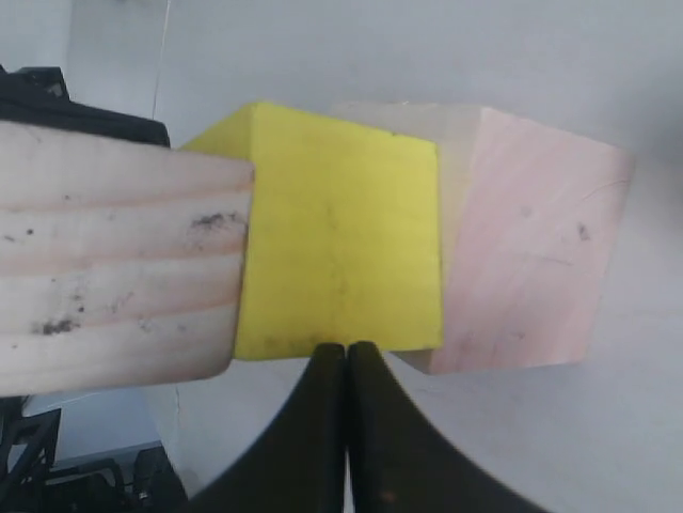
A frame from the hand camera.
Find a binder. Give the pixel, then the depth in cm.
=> Can't see any binder
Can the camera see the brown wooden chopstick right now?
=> No
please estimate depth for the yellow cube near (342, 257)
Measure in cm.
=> About 13.3 cm
